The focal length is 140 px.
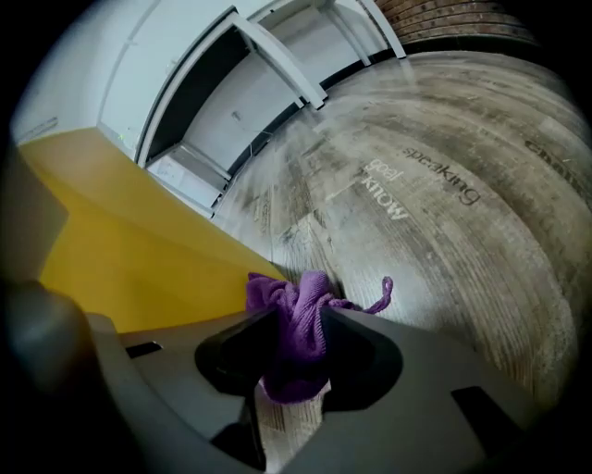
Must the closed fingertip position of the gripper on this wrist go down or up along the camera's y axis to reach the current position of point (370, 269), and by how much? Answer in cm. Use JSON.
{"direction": "up", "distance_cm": 2.3}

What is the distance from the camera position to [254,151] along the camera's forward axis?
3.959 ft

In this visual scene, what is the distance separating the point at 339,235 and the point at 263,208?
10.22 inches

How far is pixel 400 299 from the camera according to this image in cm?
9.5

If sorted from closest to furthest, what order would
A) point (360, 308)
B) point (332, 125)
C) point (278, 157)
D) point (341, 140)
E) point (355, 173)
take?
point (360, 308), point (355, 173), point (341, 140), point (332, 125), point (278, 157)

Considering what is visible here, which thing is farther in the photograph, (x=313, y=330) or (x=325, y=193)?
(x=325, y=193)

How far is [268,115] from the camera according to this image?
109.4cm

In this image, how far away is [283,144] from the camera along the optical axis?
1.978 ft

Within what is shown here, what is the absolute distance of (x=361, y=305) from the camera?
4.53 inches

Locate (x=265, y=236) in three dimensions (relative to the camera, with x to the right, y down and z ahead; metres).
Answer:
(-0.073, -0.005, 0.291)

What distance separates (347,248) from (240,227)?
14.34 inches

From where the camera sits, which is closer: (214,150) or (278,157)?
(278,157)

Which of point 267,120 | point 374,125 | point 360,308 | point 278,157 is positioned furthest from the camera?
point 267,120

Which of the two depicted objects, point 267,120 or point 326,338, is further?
point 267,120

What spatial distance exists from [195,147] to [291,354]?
1.905 m

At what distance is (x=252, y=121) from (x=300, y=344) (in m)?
1.683

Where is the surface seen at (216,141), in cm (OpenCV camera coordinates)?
(-87.8, -104.1, 117.9)

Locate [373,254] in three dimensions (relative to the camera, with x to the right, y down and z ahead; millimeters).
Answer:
(73, 15, 129)

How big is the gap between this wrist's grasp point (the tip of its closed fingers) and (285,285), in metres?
0.016

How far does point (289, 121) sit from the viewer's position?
3.106ft

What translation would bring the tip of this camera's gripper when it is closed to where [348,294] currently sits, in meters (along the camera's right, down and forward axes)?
(0.055, 0.002, 0.022)

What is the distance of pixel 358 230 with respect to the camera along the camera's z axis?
152 millimetres

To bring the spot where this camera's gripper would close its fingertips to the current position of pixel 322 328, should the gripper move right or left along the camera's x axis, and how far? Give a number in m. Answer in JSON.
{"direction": "right", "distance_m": 0.023}

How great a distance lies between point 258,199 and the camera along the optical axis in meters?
0.425

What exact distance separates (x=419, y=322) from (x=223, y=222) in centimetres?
74.4

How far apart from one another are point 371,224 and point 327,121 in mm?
464

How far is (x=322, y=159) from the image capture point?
0.924ft
